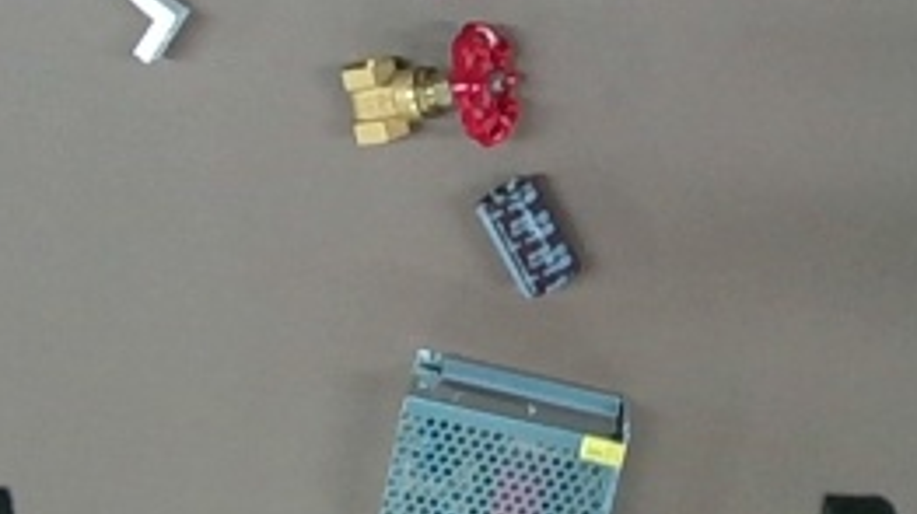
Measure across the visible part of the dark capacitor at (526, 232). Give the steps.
True size ≈ 5.1 cm
Edge pixels: (503, 182), (554, 289)
Size in the image = √((554 - 503)² + (289 - 182)²) = 119 px
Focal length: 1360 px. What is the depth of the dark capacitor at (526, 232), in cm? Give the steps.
Depth = focal length × true size / size in the image = 1360 × 5.1 / 119 = 58.3 cm
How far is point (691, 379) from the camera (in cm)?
61.8
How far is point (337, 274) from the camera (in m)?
0.62
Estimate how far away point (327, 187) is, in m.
0.61
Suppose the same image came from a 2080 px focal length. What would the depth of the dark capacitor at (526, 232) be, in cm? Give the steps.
Depth = focal length × true size / size in the image = 2080 × 5.1 / 119 = 89.1 cm
